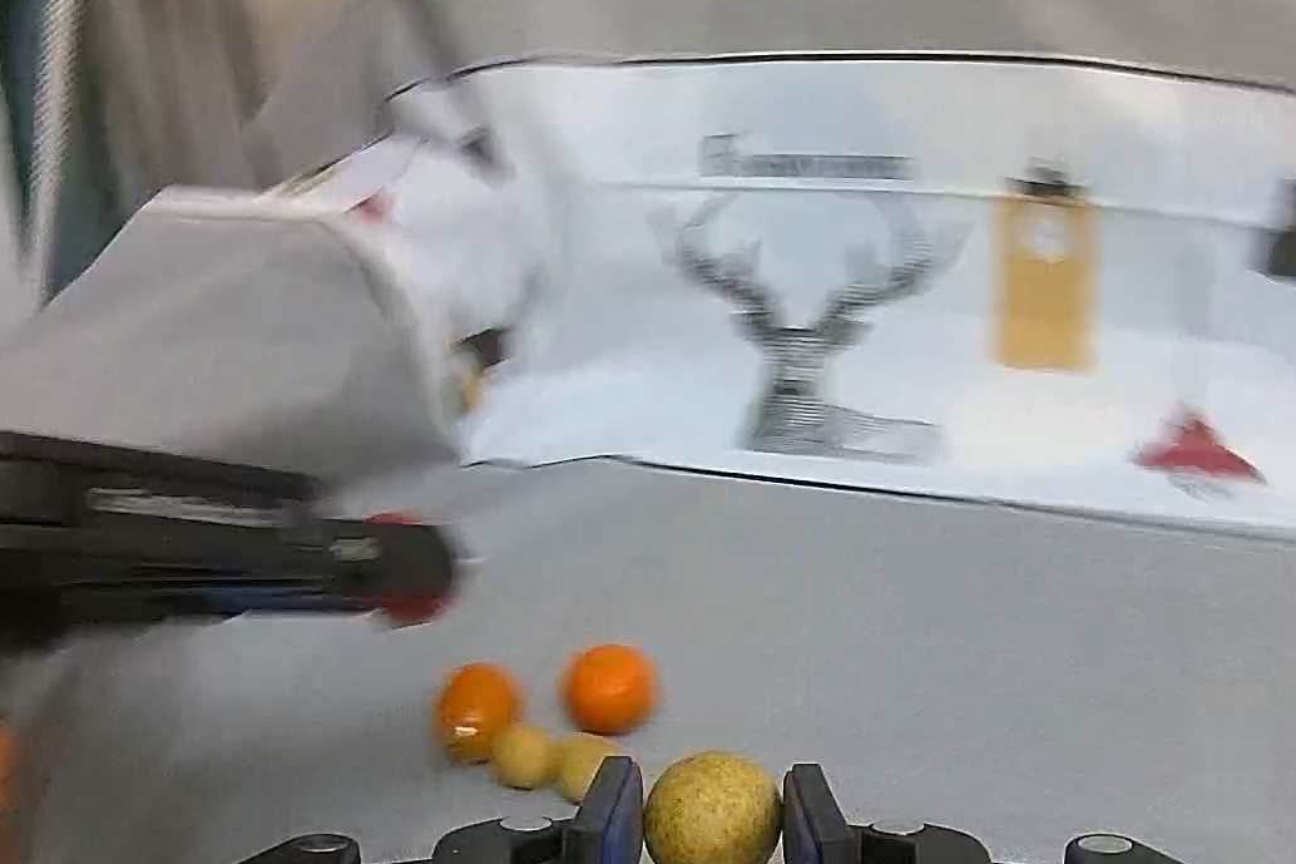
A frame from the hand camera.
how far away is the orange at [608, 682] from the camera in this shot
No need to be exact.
38 cm
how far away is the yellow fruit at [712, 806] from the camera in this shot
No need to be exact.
13 cm
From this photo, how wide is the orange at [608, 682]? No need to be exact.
4 cm
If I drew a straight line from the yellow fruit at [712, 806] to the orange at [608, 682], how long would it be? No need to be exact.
25 cm
